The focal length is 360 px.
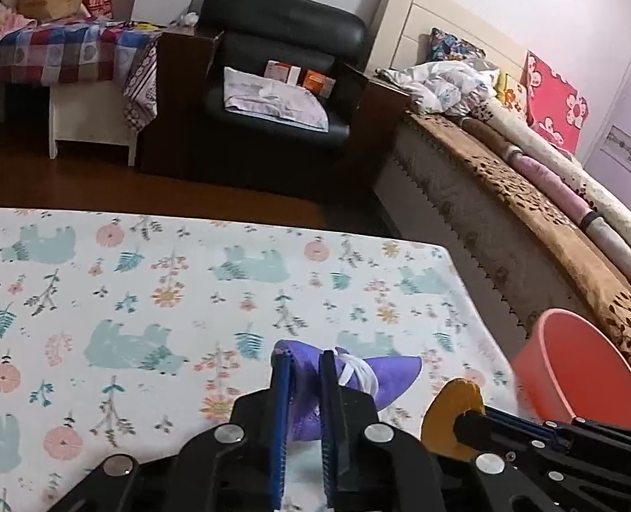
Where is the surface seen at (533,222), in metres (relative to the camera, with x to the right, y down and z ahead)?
(0.514, -0.083, 0.740)

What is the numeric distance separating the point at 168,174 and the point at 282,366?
4.276ft

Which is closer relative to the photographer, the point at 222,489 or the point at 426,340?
the point at 222,489

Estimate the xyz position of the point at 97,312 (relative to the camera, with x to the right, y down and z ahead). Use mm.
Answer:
(-148, 37, 211)

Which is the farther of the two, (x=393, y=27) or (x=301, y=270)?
(x=393, y=27)

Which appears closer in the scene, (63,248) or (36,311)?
(36,311)

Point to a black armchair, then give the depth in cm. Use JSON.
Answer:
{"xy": [285, 78], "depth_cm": 137.6}

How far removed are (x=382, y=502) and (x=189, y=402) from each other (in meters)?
0.16

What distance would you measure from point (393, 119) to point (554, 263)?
83.3 cm

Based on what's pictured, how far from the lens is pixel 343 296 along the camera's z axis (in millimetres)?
309

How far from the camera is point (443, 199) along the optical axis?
1068mm

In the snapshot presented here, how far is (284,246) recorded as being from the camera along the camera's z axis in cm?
32.5

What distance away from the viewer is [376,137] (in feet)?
4.29

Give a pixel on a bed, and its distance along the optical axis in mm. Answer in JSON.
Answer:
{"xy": [567, 214], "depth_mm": 871}

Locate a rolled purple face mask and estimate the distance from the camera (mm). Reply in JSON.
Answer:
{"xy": [379, 375], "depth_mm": 153}

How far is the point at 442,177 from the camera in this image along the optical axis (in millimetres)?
1082

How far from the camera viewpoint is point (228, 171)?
50.14 inches

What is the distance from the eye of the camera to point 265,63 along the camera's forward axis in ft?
4.58

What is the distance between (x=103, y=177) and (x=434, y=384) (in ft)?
4.24

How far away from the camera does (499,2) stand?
1.57 m

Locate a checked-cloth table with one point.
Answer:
[20, 55]
